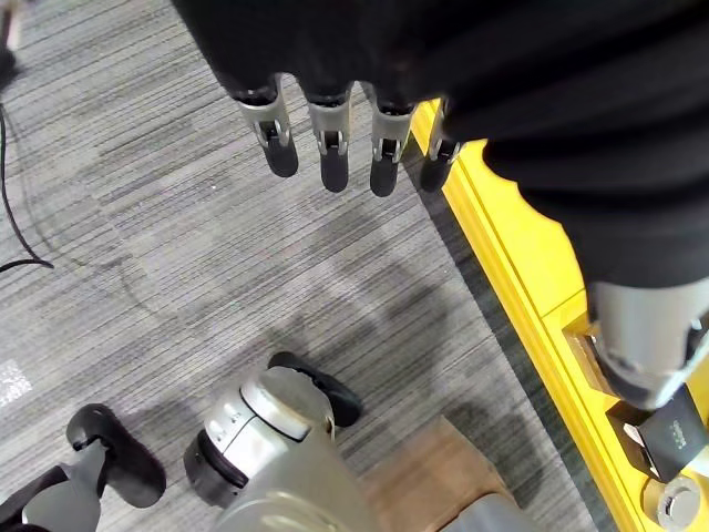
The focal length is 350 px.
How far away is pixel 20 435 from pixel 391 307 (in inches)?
24.31

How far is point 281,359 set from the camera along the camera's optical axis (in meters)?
0.598

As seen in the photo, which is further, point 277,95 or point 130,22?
point 130,22

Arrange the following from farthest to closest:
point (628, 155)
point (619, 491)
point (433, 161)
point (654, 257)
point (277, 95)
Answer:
point (619, 491), point (433, 161), point (277, 95), point (654, 257), point (628, 155)

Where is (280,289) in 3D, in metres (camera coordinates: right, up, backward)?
(-0.141, -0.007, -0.597)

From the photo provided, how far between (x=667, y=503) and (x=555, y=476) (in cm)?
22.6

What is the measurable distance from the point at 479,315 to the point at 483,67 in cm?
65.0

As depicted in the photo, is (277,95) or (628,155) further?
(277,95)

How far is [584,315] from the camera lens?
1.492ft

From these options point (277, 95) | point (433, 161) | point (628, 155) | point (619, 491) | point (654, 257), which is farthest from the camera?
point (619, 491)

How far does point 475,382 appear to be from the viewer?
26.17 inches

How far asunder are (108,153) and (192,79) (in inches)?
7.17

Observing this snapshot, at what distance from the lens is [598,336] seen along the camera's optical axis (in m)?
0.106

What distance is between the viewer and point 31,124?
0.540 meters

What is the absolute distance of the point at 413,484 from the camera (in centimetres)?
58.3

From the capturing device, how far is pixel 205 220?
1.892 feet

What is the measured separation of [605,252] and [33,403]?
742 mm

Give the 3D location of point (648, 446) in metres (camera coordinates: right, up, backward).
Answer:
(0.380, -0.212, -0.456)

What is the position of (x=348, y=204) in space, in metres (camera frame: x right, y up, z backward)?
(-0.024, 0.145, -0.611)

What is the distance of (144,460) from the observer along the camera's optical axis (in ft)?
1.835

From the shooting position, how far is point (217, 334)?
581mm

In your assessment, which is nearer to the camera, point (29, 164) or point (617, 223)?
point (617, 223)

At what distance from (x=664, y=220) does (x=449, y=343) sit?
2.007 feet
